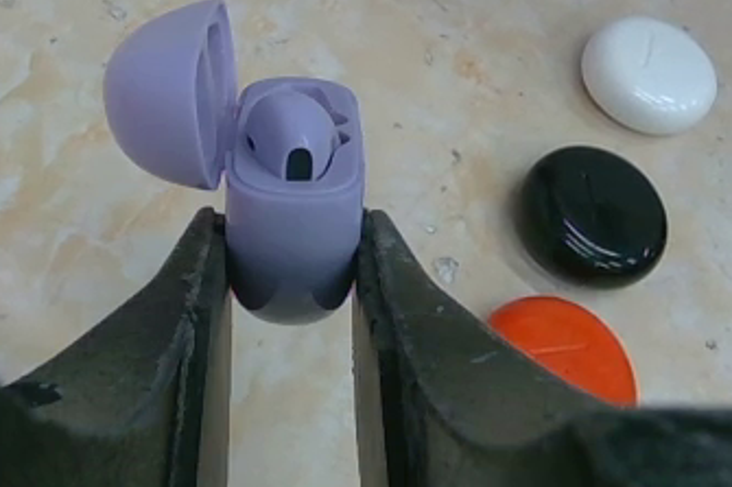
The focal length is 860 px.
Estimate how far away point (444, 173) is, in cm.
29.2
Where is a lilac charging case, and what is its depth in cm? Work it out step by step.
Location: (285, 145)
Edge pixels: (158, 18), (353, 270)
Size in the image = √((353 - 158)² + (270 - 18)²) = 319 px
True size ≈ 4.6 cm
Distance = focal length · true size / size in the image = 860 · 4.6 / 319 = 12.4 cm
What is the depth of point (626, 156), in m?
0.31
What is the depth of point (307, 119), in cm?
12.0
